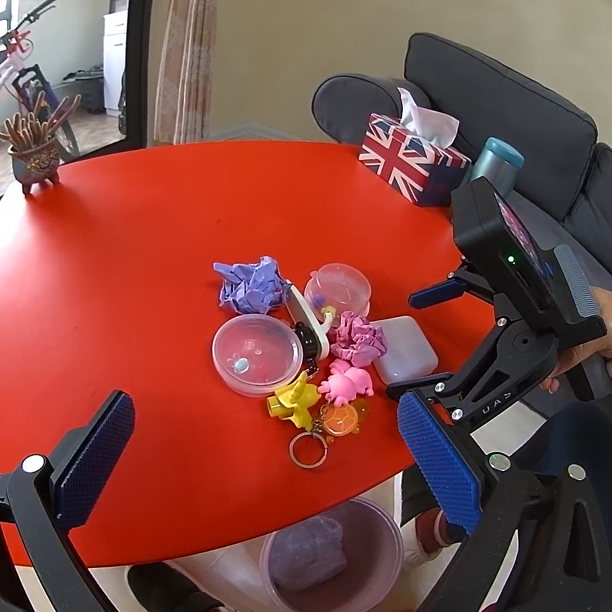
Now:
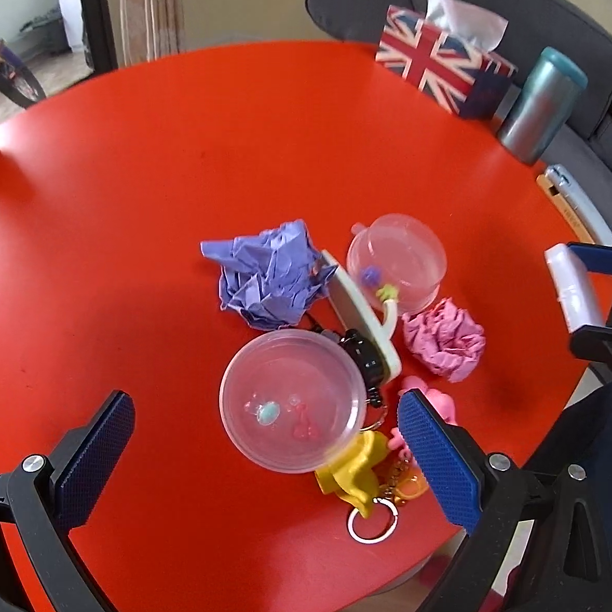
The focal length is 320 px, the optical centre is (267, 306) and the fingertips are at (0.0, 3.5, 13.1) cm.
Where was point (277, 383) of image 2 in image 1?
[247, 343]
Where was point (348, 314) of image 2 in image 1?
[298, 315]
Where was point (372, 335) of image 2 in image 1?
[311, 325]
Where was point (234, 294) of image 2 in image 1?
[229, 296]
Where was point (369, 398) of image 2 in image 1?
[307, 365]
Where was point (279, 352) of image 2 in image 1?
[251, 325]
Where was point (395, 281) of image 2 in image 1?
[333, 304]
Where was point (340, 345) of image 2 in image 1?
[290, 328]
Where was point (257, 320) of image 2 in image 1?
[242, 309]
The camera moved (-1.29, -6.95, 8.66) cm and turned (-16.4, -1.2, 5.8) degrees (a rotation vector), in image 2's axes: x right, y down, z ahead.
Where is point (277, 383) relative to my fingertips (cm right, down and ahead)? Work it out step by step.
Match in image 1: (247, 343)
Lens distortion: small
With the camera's turn undone = (247, 343) rotated by (16.4, 1.2, -5.8) degrees = (253, 252)
Shift in y = 252 − 383 = -131 px
Pixels from centre = 252 − 306 = -54 px
Depth = (focal length × move down − pixels from centre × move ahead) / shift = (320 × (-6.95) − (-54) × 8.66) / (-131) = (-2224 − (-467.64)) / (-131) = -1756.36 / (-131) = 13.4 cm
Right of the camera = (x − centre x) × depth / focal length = (277 − 267) × 13.4 / 320 = 0.4 cm
Down from the camera = (y − centre y) × depth / focal length = (383 − 306) × 13.4 / 320 = 3.2 cm
From the fingertips = (right, down, depth) − fingertips = (0.4, 3.2, 13.4) − (0.0, 3.5, 13.1) = (0.4, -0.3, 0.3) cm
Between the fingers? yes
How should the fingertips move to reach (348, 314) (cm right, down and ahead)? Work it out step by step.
Match in image 1: (298, 315)
Lens distortion: small
With the camera's turn undone = (298, 315) rotated by (16.4, 1.2, -5.8) degrees = (302, 218)
Shift in y = 218 − 314 = -96 px
Pixels from centre = 218 − 306 = -88 px
Depth = (focal length × move down − pixels from centre × move ahead) / shift = (320 × (-6.95) − (-88) × 8.66) / (-96) = (-2224 − (-762.08)) / (-96) = -1461.92 / (-96) = 15.2 cm
Right of the camera ≈ 4.0 cm
Down from the camera ≈ 0.4 cm
From the fingertips = (right, down, depth) − fingertips = (4.0, 0.4, 15.2) − (0.0, 3.5, 13.1) = (4.0, -3.1, 2.1) cm
Between the fingers? no
